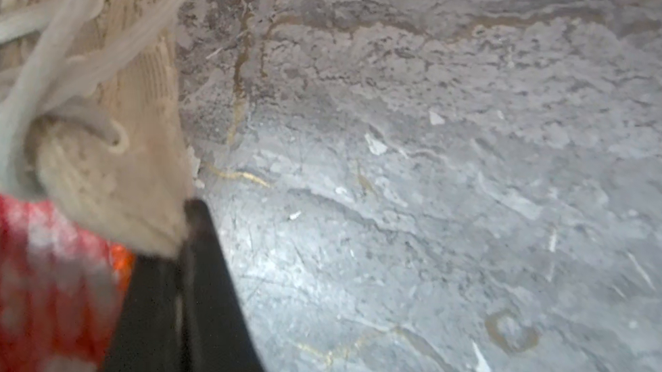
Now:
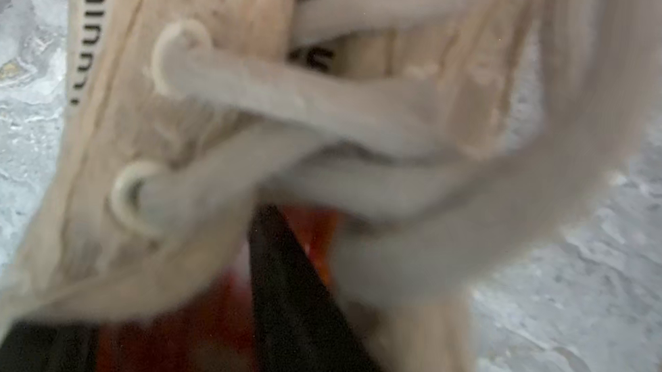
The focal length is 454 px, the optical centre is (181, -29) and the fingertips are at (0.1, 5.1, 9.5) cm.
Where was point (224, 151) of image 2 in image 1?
out of view
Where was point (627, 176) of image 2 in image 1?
[386, 143]
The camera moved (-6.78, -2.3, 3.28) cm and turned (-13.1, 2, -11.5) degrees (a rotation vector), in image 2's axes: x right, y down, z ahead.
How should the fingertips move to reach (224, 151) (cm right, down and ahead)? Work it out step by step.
In image 1: out of view, so can't triangulate
Depth ≈ 6.5 cm
Right of the camera ≈ 0.6 cm
Down from the camera ≈ 2.4 cm
From the fingertips = (right, down, depth) − fingertips = (0.6, 2.4, 6.5) − (0.1, 5.1, 9.5) = (0.5, -2.7, -3.0) cm
Would the fingertips close on that exact spot? no
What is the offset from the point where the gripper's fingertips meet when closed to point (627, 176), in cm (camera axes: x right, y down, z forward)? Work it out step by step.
In image 1: (386, 143)
Lens distortion: small
Without the rotation = (386, 143) rotated by (13.1, -2, 11.5) degrees = (329, 63)
Disparity in x = 329 − 627 = -298 px
Pixels from centre = 329 − 181 = 148 px
Depth = (focal length × move right − pixels from centre × move ahead) / disparity = (454 × (-6.78) − 148 × 3.28) / (-298) = (-3078.12 − 485.44) / (-298) = -3563.56 / (-298) = 12.0 cm
Right of the camera ≈ 11.9 cm
Down from the camera ≈ 5.0 cm
From the fingertips = (right, down, depth) − fingertips = (11.9, 5.0, 12.0) − (0.1, 5.1, 9.5) = (11.8, -0.1, 2.5) cm
Would the fingertips close on that exact spot? no
